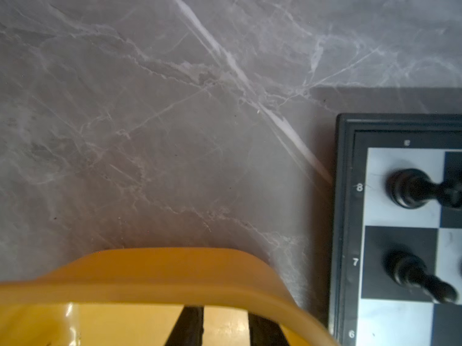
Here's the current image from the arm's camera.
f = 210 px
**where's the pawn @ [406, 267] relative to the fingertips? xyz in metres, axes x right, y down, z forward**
(0.085, -0.013, 0.003)

